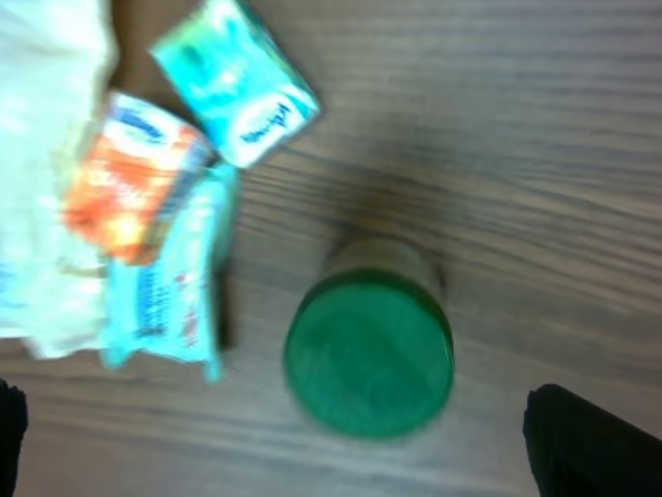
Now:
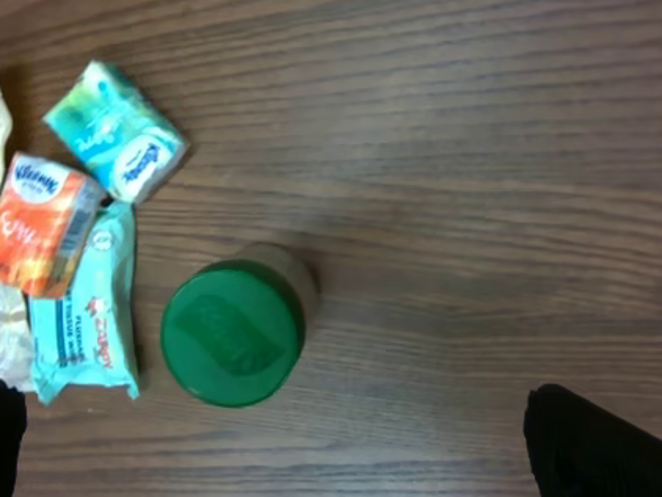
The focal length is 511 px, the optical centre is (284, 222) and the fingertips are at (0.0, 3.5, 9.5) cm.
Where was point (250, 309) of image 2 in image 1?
[403, 337]
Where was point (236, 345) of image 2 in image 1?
[377, 374]
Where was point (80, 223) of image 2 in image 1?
[183, 185]
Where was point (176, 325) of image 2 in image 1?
[307, 340]
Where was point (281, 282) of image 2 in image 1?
[438, 308]
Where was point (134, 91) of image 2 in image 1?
[265, 35]
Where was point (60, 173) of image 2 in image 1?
[167, 123]
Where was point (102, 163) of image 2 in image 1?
[218, 118]
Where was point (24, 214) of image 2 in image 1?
[121, 166]
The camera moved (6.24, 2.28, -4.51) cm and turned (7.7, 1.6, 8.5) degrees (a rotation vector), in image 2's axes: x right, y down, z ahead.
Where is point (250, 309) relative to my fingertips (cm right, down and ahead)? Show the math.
Match in image 1: (403, 337)
Lens distortion: small
With the camera's turn undone = (403, 337) rotated by (-7.7, -1.6, -8.5) degrees = (414, 392)
Disparity in x = 414 - 250 = 164 px
Pixels from centre = 414 - 284 = 130 px
Depth = (focal length * move right - pixels from centre * move ahead) / disparity = (511 * 6.24 - 130 * (-4.51)) / 164 = (3188.64 - (-586.3)) / 164 = 3774.94 / 164 = 23.0 cm
Right of the camera = (x - centre x) * depth / focal length = (250 - 284) * 23.0 / 511 = -1.5 cm
Down from the camera = (y - centre y) * depth / focal length = (309 - 222) * 23.0 / 511 = 3.9 cm
Offset = (right, down, depth) - fingertips = (-1.5, 3.9, 23.0) - (0.0, 3.5, 9.5) = (-1.5, 0.4, 13.5) cm
Is that point where the fingertips would close? no
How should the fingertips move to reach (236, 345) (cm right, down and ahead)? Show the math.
Match in image 1: (377, 374)
Lens distortion: small
With the camera's turn undone = (377, 374) rotated by (-7.7, -1.6, -8.5) degrees = (394, 436)
Disparity in x = 394 - 236 = 158 px
Pixels from centre = 394 - 284 = 110 px
Depth = (focal length * move right - pixels from centre * move ahead) / disparity = (511 * 6.24 - 110 * (-4.51)) / 158 = (3188.64 - (-496.1)) / 158 = 3684.74 / 158 = 23.3 cm
Right of the camera = (x - centre x) * depth / focal length = (236 - 284) * 23.3 / 511 = -2.2 cm
Down from the camera = (y - centre y) * depth / focal length = (345 - 222) * 23.3 / 511 = 5.6 cm
Offset = (right, down, depth) - fingertips = (-2.2, 5.6, 23.3) - (0.0, 3.5, 9.5) = (-2.2, 2.1, 13.8) cm
Is that point where the fingertips would close? no
